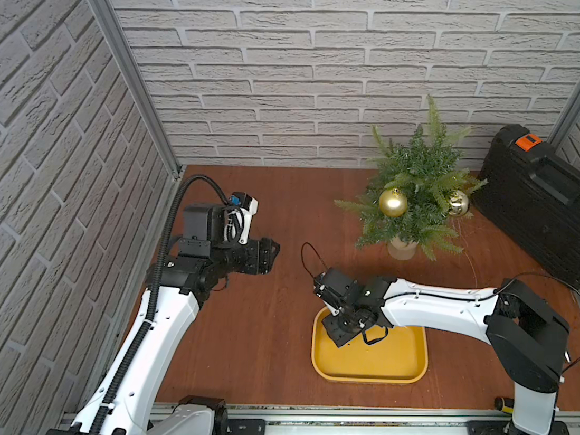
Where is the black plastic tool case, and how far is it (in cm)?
(572, 225), 86.3 cm
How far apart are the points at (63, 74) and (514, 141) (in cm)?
98.3
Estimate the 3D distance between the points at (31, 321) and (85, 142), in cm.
37.1
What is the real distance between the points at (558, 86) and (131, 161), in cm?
117.6
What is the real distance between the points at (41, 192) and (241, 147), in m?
0.584
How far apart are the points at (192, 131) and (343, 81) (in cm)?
48.6
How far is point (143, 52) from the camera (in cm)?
97.0
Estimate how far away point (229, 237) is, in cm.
67.5
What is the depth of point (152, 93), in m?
1.056
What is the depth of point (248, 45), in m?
0.951
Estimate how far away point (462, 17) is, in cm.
90.2
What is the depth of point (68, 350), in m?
0.788
